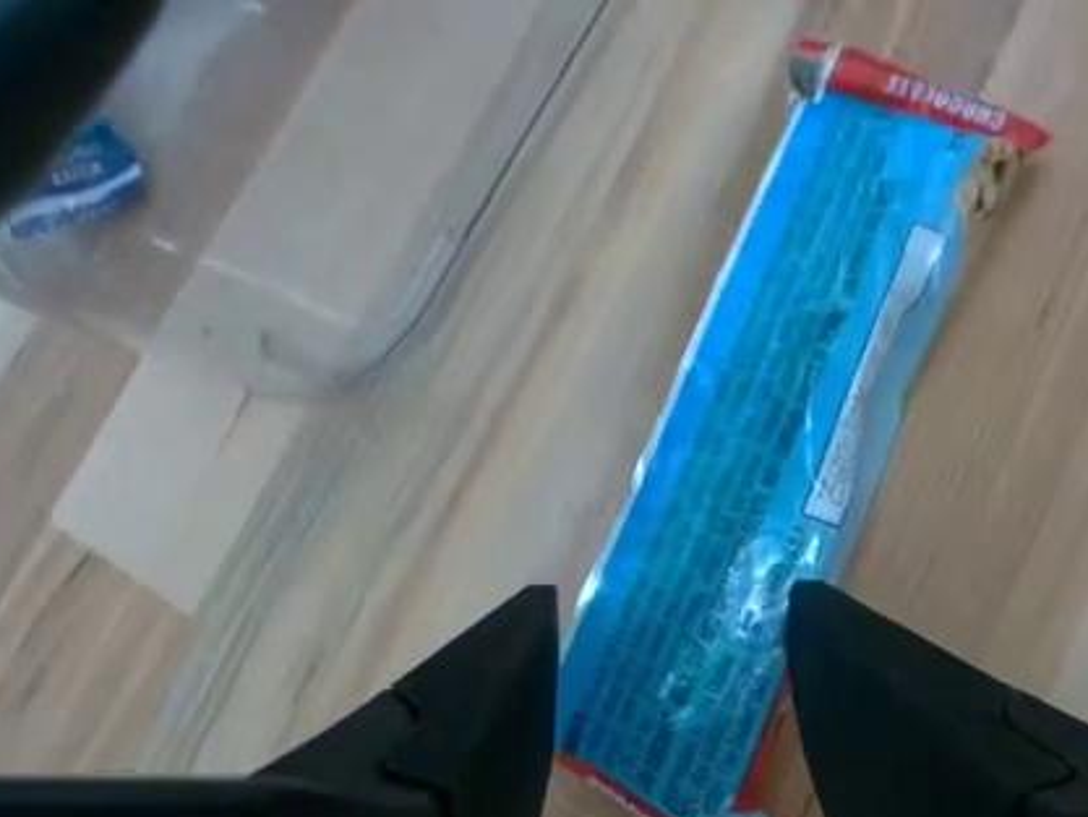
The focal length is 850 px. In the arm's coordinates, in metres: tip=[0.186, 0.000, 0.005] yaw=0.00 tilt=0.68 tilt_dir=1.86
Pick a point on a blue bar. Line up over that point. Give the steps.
Blue bar: pixel (791, 471)
Going straight down, the gripper lands at: (683, 629)
Gap right in the image ≈ 0.016 m
Gap up in the image ≈ 0.021 m
Image right, in the arm's axes = (cos(yaw), sin(yaw)) = (cos(0.00), sin(0.00)) = (1.000, 0.000)
Image up, in the arm's axes = (-sin(yaw), cos(yaw)) = (0.000, 1.000)
Move = gap right × image right + gap up × image up = 0.016 × (1.000, 0.000) + 0.021 × (0.000, 1.000) = (0.016, 0.021) m
Target = tip + move = (0.186, 0.000) + (0.016, 0.021) = (0.202, 0.021) m
Distance to move = √(0.016² + 0.021²) = 0.026 m
Lined up before moving (within 0.02 m)? 0.026 ≥ 0.02, so no
